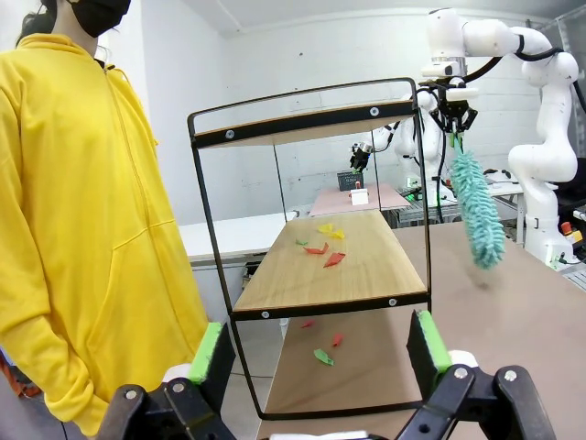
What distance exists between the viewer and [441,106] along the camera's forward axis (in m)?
0.727

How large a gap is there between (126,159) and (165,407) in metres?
0.497

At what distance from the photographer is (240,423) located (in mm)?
1397

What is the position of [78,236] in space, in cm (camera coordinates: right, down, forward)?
(-30.2, 1.5, 39.8)

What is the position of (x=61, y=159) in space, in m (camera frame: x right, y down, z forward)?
(-0.314, -0.089, 0.368)

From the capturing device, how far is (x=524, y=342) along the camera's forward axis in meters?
0.396

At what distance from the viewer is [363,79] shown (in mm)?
3422

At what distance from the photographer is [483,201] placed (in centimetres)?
64.1

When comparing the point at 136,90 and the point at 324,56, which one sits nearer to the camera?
the point at 136,90

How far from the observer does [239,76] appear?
11.414 feet

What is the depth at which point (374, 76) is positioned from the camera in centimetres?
340.5

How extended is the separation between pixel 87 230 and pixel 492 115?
4.205 metres

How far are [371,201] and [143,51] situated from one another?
171.7 centimetres

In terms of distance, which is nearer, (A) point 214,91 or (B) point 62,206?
(B) point 62,206

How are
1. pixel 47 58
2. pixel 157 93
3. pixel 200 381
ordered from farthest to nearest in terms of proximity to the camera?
pixel 157 93, pixel 47 58, pixel 200 381

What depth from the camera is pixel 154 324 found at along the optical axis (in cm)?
50.1

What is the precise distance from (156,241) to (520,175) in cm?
101.5

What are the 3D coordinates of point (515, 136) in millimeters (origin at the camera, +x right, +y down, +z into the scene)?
(2770, -1104, 3376)

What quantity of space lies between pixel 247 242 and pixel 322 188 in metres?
2.551

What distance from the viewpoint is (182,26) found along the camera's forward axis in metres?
2.288

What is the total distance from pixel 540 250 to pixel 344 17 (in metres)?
3.478

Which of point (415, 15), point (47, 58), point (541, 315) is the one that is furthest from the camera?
point (415, 15)

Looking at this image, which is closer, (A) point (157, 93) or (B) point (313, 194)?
(A) point (157, 93)
